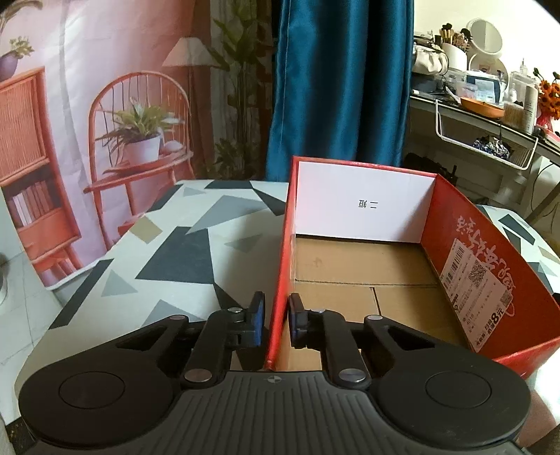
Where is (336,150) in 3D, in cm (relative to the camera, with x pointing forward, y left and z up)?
(56.7, -14.2, 19.5)

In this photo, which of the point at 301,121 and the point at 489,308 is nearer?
the point at 489,308

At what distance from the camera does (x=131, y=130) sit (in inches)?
29.52

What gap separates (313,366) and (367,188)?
25.3 centimetres

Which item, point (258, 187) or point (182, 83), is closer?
point (258, 187)

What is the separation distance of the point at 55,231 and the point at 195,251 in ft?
2.14

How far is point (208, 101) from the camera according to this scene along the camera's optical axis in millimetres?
956

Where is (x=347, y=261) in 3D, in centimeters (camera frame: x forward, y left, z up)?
(35.2, -10.0, -3.6)

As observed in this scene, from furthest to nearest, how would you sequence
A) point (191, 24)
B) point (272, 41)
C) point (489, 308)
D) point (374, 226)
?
1. point (272, 41)
2. point (191, 24)
3. point (374, 226)
4. point (489, 308)

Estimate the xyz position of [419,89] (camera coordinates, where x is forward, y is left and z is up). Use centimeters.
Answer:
(69.3, -49.5, 49.9)

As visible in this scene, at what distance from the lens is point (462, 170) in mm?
1045

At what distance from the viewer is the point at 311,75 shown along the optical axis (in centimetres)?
47.2

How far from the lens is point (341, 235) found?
0.38m

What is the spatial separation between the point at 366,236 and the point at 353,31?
1.375ft

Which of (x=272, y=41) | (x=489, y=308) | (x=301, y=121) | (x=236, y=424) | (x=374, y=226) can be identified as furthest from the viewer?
(x=272, y=41)

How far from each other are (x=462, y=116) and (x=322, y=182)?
2.072 feet

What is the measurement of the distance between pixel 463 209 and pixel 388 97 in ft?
1.28

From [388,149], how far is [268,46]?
3.094ft

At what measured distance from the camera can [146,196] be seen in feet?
2.96

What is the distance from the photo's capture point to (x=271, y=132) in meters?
0.55

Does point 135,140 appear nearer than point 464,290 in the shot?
No

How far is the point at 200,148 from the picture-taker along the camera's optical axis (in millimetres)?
1028

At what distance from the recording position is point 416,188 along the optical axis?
0.35 m
